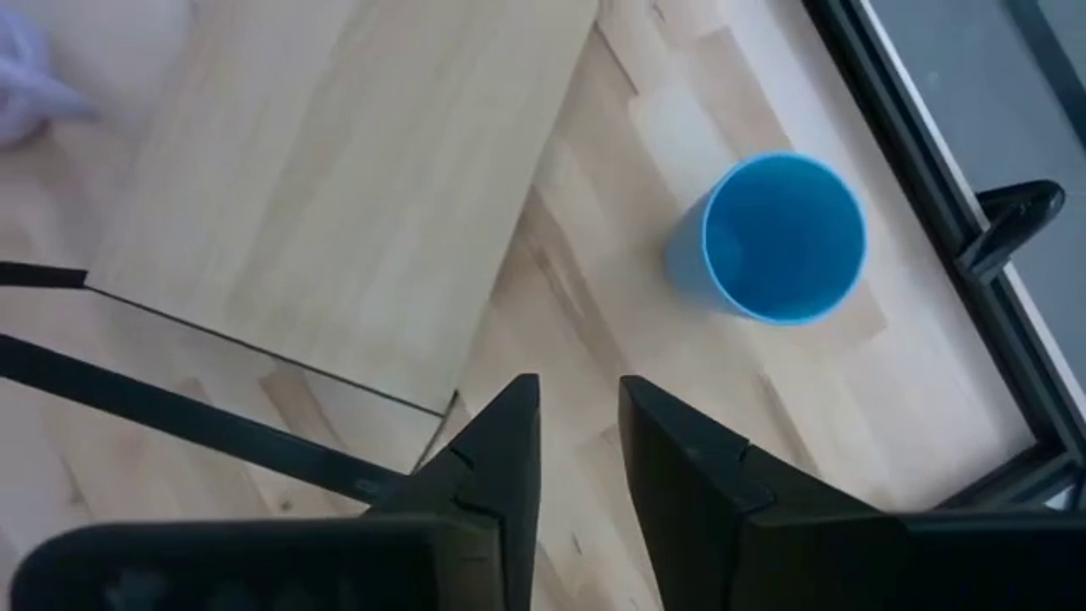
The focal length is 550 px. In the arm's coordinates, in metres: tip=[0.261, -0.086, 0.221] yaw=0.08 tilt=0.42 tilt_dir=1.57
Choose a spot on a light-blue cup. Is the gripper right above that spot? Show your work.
Light-blue cup: at (767, 246)
Where the gripper would land: (544, 354)
Error right in the picture: about 0.131 m
Error up in the picture: about 0.065 m
Picture right, in the arm's axes = (cos(yaw), sin(yaw)) = (cos(0.08), sin(0.08)) = (0.997, 0.080)
Picture up, in the arm's axes = (-sin(yaw), cos(yaw)) = (-0.080, 0.997)
Move = error right * picture right + error up * picture up = 0.131 * (0.997, 0.080) + 0.065 * (-0.080, 0.997) = (0.125, 0.075) m
Target = tip + move = (0.261, -0.086) + (0.125, 0.075) = (0.386, -0.011) m
Length of the move = sqrt(0.125^2 + 0.075^2) = 0.146 m
Lined up (within 0.02 m)? 0.146 >= 0.02, so no
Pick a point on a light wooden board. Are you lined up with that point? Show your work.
Light wooden board: at (311, 228)
Where the gripper would land: (544, 354)
Error right in the picture: about -0.125 m
Error up in the picture: about 0.067 m
Picture right, in the arm's axes = (cos(yaw), sin(yaw)) = (cos(0.08), sin(0.08)) = (0.997, 0.080)
Picture up, in the arm's axes = (-sin(yaw), cos(yaw)) = (-0.080, 0.997)
Move = error right * picture right + error up * picture up = -0.125 * (0.997, 0.080) + 0.067 * (-0.080, 0.997) = (-0.130, 0.057) m
Target = tip + move = (0.261, -0.086) + (-0.130, 0.057) = (0.131, -0.029) m
Length of the move = sqrt((-0.130)^2 + 0.057^2) = 0.142 m
Lined up (within 0.02 m)? 0.142 >= 0.02, so no
